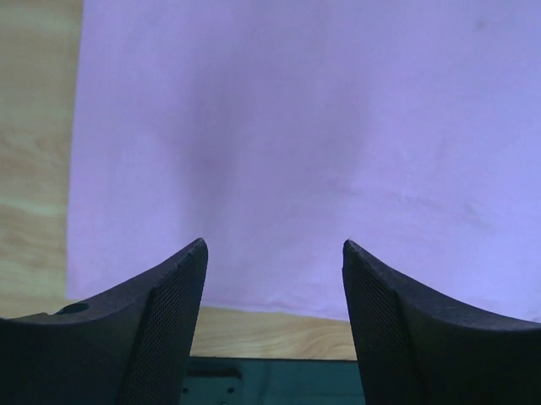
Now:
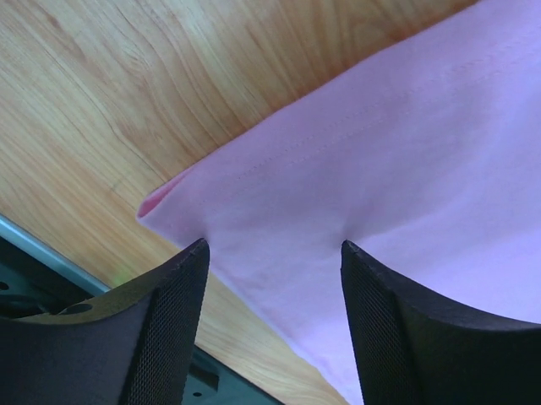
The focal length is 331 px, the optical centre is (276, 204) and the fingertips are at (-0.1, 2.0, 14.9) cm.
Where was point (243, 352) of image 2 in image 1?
[228, 337]
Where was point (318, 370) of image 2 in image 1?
[282, 312]
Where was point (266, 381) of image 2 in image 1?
[271, 349]
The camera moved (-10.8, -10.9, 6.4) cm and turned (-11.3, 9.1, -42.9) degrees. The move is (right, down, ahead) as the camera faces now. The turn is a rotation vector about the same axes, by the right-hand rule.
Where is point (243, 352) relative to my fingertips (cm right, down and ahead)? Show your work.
Same point in image 1: (228, 337)
Lens distortion: small
Corrected for the turn = (228, 337) rotated by (11.3, -9.1, 42.9) degrees = (124, 190)
Parallax in y = 190 - 352 = -162 px
Pixels from centre = 190 - 204 = -14 px
Depth = (focal length · move down - pixels from centre · move ahead) / parallax = (331 · (-10.9) - (-14) · 6.4) / (-162) = (-3607.9 - (-89.6)) / (-162) = -3518.3 / (-162) = 21.7 cm
Right of the camera = (x - centre x) · depth / focal length = (243 - 276) · 21.7 / 331 = -2.2 cm
Down from the camera = (y - centre y) · depth / focal length = (352 - 204) · 21.7 / 331 = 9.7 cm
From the fingertips = (right, down, depth) - fingertips = (-2.2, 9.7, 21.7) - (-0.1, 2.0, 14.9) = (-2.1, 7.7, 6.8) cm
Would the fingertips close on that exact spot? no
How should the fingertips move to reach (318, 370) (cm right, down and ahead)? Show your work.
Same point in image 1: (282, 312)
Lens distortion: small
Corrected for the turn = (282, 312) rotated by (11.3, -9.1, 42.9) degrees = (183, 208)
Parallax in y = 208 - 370 = -162 px
Pixels from centre = 208 - 204 = 4 px
Depth = (focal length · move down - pixels from centre · move ahead) / parallax = (331 · (-10.9) - 4 · 6.4) / (-162) = (-3607.9 - 25.6) / (-162) = -3633.5 / (-162) = 22.4 cm
Right of the camera = (x - centre x) · depth / focal length = (318 - 276) · 22.4 / 331 = 2.8 cm
Down from the camera = (y - centre y) · depth / focal length = (370 - 204) · 22.4 / 331 = 11.2 cm
From the fingertips = (right, down, depth) - fingertips = (2.8, 11.2, 22.4) - (-0.1, 2.0, 14.9) = (2.9, 9.2, 7.5) cm
Would the fingertips close on that exact spot? no
